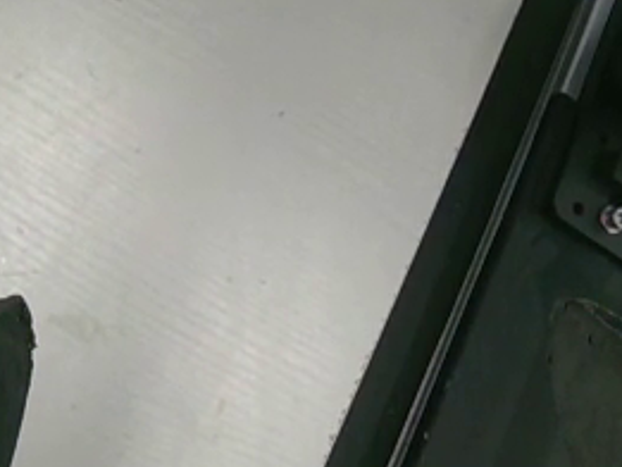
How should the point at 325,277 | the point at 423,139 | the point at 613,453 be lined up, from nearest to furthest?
the point at 613,453, the point at 325,277, the point at 423,139

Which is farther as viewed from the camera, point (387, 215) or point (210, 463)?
point (387, 215)

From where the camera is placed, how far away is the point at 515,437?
1.389ft

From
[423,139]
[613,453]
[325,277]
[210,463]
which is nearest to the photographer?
[613,453]

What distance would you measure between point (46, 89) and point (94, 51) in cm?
2.5

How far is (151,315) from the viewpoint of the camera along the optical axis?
36.4cm

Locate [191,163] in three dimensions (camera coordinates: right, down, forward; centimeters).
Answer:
(-4.8, -2.9, 37.8)

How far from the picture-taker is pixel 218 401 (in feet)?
1.221

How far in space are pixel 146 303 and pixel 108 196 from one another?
0.145 feet

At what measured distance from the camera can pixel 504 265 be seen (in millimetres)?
432

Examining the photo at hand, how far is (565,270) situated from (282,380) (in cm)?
15.2

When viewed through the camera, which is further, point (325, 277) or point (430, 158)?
point (430, 158)

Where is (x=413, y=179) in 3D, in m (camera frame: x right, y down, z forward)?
(0.046, -0.024, 0.421)

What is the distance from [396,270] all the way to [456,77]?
97 mm

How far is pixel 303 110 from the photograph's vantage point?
1.318 ft

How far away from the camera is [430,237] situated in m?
0.425

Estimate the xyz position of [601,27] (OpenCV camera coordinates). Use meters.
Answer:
(0.147, -0.104, 0.471)

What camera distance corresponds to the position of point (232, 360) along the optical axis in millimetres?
376

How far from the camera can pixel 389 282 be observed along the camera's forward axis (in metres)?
0.410

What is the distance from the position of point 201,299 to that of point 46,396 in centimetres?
7.0

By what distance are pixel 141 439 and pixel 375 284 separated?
119 mm

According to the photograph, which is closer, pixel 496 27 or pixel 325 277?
pixel 325 277

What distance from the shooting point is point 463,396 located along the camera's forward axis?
41.6 centimetres
